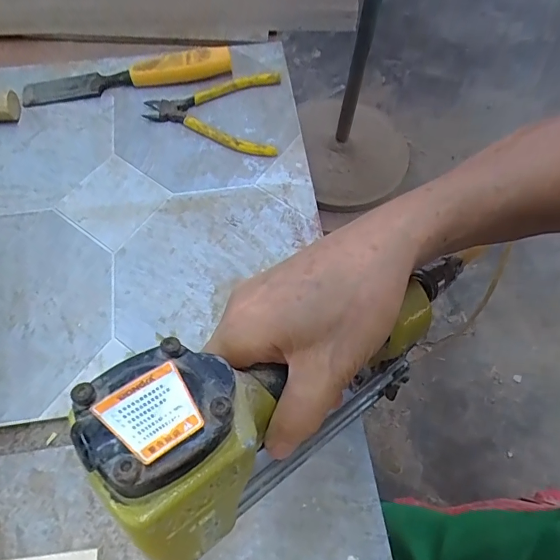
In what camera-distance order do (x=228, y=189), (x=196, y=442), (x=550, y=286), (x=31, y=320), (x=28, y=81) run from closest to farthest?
(x=196, y=442) → (x=31, y=320) → (x=228, y=189) → (x=28, y=81) → (x=550, y=286)

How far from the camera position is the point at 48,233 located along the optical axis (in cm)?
40.7

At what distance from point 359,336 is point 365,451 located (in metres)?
0.19

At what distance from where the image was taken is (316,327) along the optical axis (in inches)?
7.28

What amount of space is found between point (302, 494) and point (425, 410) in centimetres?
75.8

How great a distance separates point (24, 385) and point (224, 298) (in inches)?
7.02

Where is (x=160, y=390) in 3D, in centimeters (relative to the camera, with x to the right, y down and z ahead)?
(-4.5, 4.1, 16.0)

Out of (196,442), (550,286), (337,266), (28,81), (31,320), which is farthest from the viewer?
(550,286)

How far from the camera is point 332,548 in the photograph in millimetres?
312

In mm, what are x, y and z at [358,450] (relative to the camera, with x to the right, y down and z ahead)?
(62, 134, 337)

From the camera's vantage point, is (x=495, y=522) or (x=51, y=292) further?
(x=495, y=522)

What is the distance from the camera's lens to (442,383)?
102.0 cm

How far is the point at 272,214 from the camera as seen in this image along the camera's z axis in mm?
420

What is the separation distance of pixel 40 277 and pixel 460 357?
95.9 centimetres

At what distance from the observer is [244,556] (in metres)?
0.31

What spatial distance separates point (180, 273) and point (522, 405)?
37.55 inches

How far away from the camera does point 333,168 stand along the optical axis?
1187 mm

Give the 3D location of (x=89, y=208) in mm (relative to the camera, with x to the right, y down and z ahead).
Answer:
(-186, -70, 419)

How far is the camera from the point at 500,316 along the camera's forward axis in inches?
42.27

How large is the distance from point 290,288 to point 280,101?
0.35 m

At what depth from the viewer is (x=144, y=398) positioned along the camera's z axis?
0.16 metres

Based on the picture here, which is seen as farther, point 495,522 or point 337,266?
point 495,522

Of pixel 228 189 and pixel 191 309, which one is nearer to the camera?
pixel 191 309
